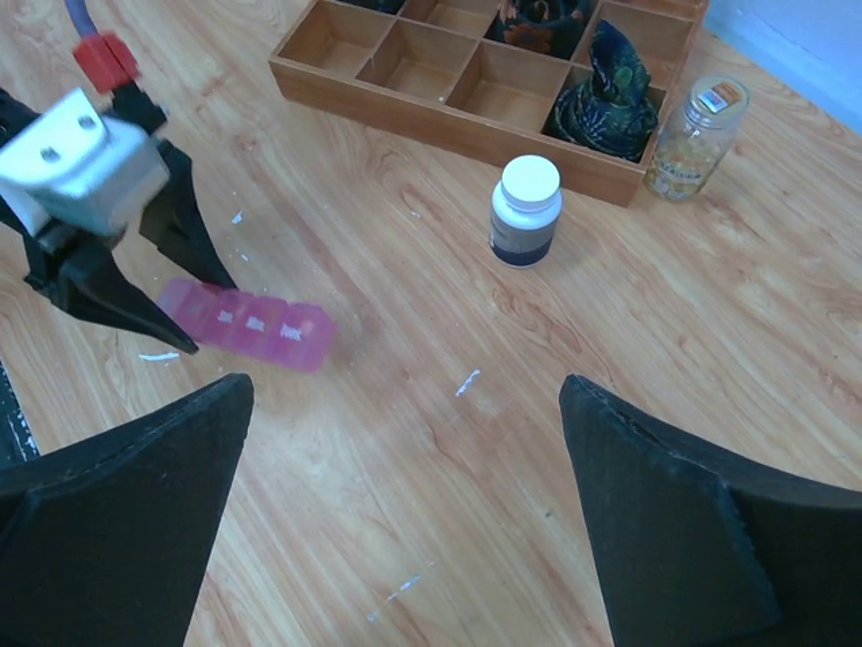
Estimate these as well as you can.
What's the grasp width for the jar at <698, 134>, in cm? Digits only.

4.8

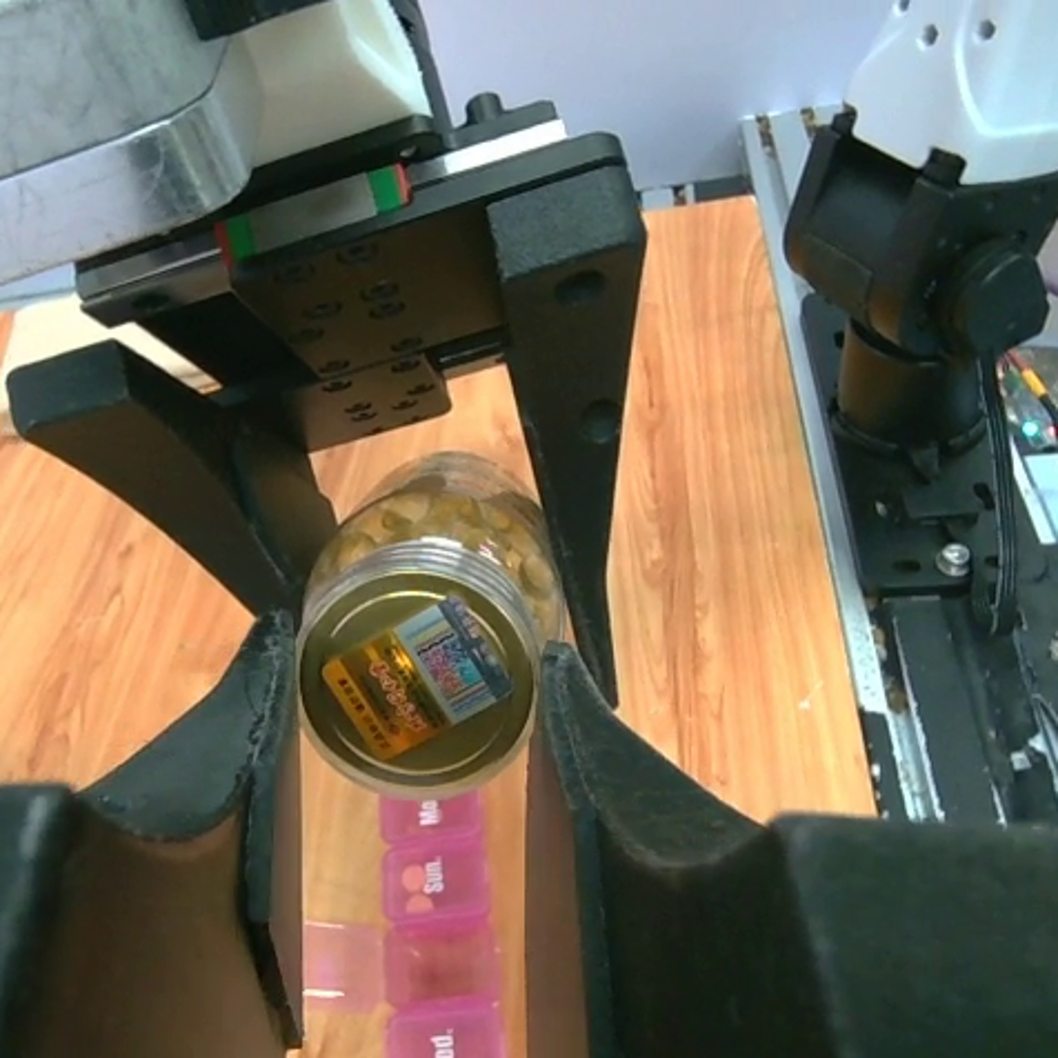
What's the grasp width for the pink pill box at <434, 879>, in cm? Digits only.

2.8

